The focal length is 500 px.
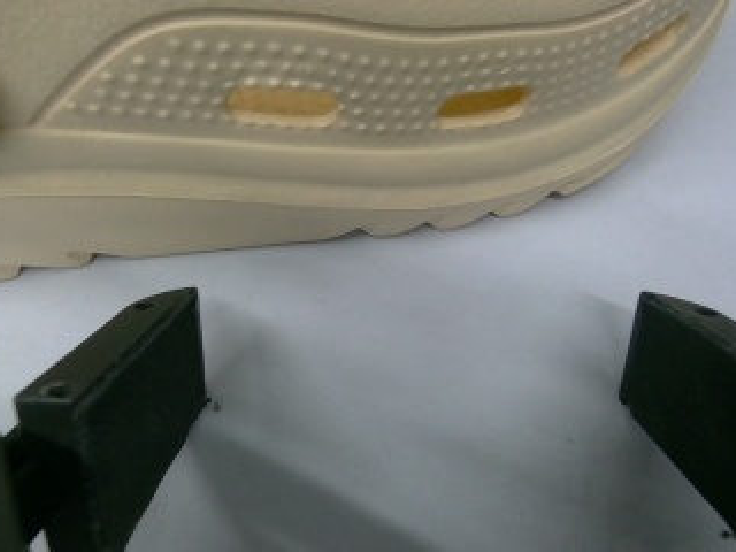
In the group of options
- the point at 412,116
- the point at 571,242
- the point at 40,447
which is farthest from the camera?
the point at 571,242

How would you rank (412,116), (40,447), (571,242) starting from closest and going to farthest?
(40,447)
(412,116)
(571,242)

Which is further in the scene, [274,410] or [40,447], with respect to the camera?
[274,410]

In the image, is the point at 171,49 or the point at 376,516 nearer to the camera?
the point at 171,49

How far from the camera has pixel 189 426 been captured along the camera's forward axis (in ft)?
0.275

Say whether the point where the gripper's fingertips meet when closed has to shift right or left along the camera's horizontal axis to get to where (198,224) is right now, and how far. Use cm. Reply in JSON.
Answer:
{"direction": "left", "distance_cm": 4.4}

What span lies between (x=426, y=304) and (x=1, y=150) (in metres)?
0.085

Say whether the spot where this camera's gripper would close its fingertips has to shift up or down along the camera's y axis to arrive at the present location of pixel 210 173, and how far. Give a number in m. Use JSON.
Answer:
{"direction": "up", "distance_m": 0.025}

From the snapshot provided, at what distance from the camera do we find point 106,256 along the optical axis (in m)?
0.102

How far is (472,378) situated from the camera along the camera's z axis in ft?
0.349

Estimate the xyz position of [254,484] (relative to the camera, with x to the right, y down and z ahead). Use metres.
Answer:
(-0.022, 0.040, 0.097)

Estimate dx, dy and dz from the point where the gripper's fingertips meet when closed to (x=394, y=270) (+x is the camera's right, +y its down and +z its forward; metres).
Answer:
(-0.001, -0.008, 0.005)

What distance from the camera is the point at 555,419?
96 millimetres

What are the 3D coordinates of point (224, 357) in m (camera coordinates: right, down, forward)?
(-0.027, 0.015, 0.094)

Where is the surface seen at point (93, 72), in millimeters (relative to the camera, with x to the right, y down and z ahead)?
(-39, -29, 71)

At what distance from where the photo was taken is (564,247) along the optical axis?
12.1cm

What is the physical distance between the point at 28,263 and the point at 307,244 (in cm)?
5.7

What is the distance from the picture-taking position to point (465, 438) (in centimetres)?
10.1

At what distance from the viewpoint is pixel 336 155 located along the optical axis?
9.1 cm

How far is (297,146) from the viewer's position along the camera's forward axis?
8.9cm

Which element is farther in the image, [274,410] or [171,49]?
[274,410]

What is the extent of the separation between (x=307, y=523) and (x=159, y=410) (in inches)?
1.55

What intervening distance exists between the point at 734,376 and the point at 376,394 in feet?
0.203

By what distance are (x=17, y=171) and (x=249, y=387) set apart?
0.055m

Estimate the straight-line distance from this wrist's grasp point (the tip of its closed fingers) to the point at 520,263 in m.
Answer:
0.031

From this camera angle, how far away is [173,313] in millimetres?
76

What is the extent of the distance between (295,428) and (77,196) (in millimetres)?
61
